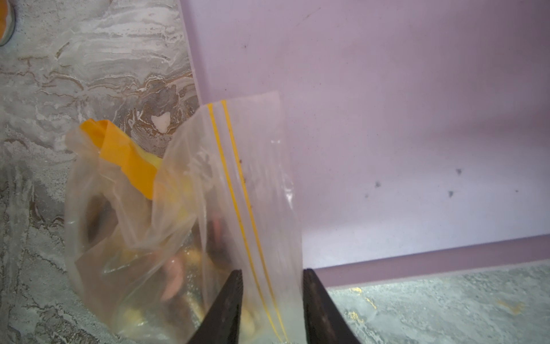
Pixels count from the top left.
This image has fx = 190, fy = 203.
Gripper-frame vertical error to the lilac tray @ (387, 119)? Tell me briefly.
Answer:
Offset is 0.056m up.
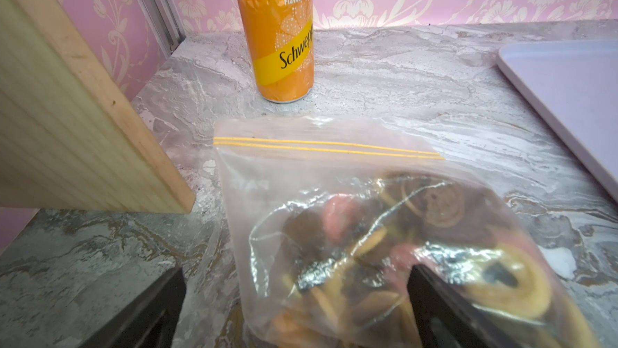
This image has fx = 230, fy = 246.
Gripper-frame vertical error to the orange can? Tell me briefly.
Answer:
Offset is 0.080m up.
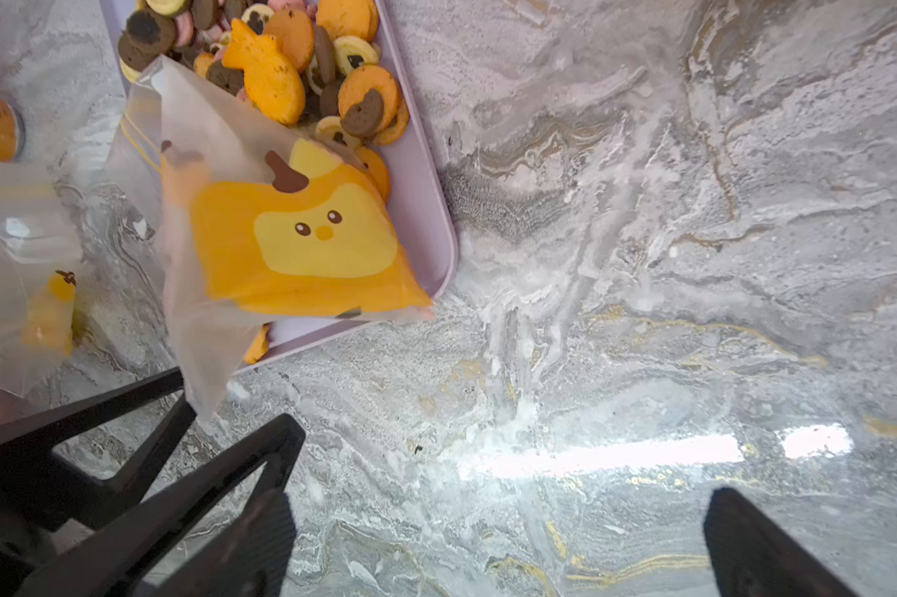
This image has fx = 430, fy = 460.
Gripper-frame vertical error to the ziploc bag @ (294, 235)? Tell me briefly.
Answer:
Offset is 0.013m up.
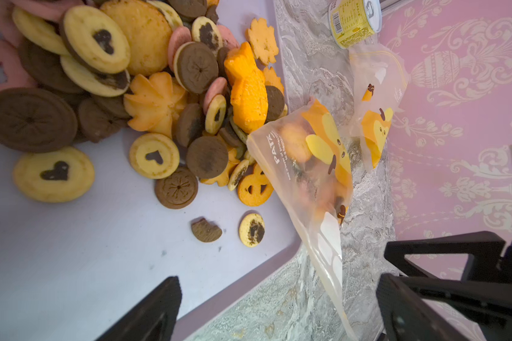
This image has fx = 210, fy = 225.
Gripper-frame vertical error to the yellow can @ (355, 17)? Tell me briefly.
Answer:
Offset is 0.140m up.
